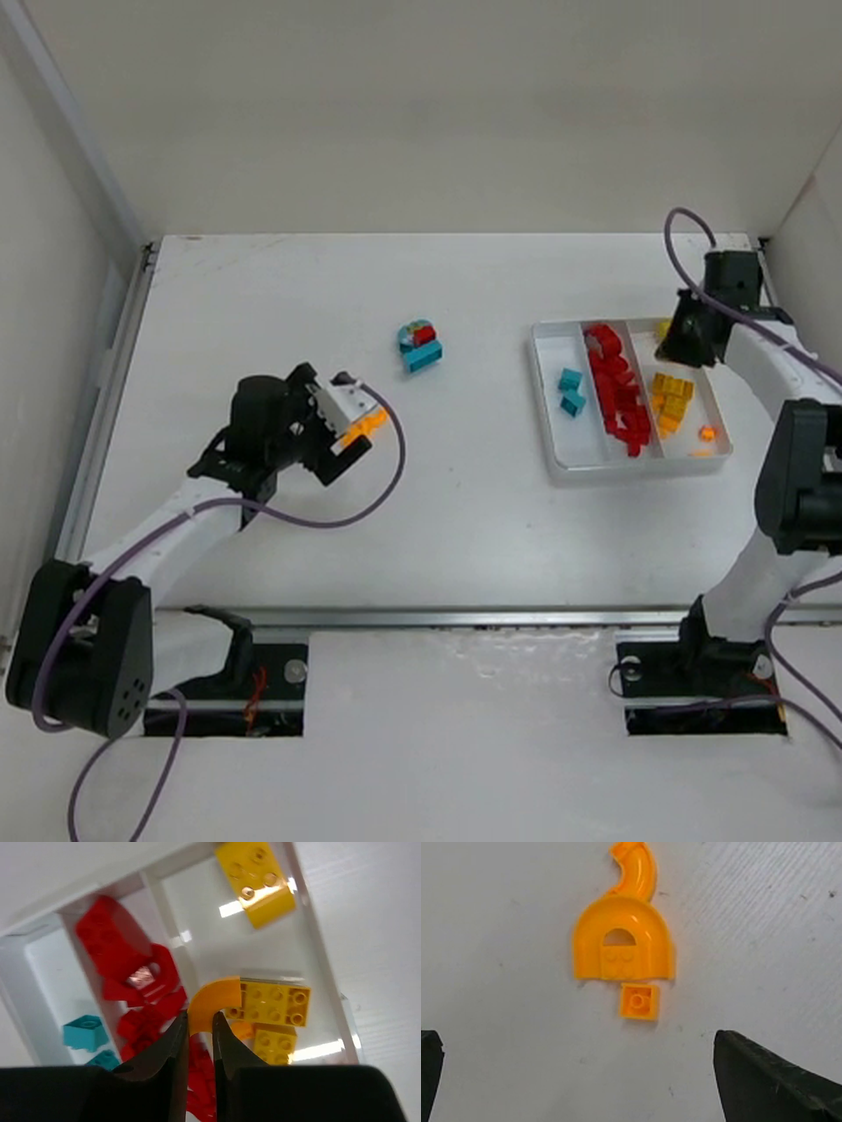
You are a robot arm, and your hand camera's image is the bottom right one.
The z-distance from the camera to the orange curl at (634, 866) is 222 mm.
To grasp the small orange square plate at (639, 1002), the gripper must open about 18 mm.
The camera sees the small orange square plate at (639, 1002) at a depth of 219 mm.
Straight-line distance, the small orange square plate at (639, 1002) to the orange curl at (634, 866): 63 mm.
